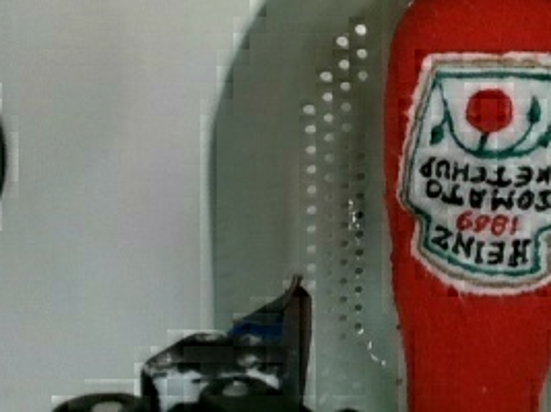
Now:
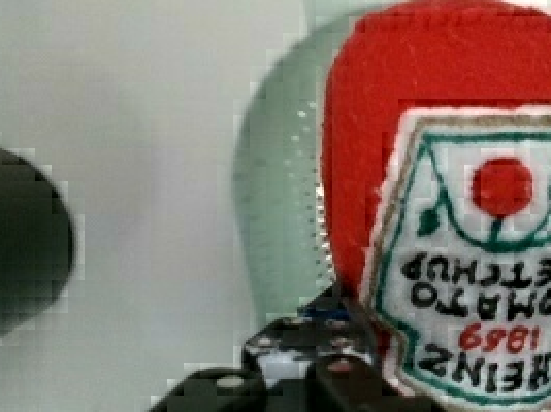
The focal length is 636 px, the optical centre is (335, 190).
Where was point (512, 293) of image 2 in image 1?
moved
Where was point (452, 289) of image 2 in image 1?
moved
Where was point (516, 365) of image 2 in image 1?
moved
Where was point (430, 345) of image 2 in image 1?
moved
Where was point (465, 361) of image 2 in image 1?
moved
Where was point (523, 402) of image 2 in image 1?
moved
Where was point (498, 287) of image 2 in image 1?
moved
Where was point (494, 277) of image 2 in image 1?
moved
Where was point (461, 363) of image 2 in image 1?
moved
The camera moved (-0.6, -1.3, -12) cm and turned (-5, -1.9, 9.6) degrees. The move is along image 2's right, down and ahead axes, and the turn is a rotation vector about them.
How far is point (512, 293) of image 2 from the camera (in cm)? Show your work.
In image 1: it moved, so can't triangulate
Depth ~ 13.5 cm
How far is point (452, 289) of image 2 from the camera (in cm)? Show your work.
In image 1: it moved, so can't triangulate
Depth ~ 13.5 cm
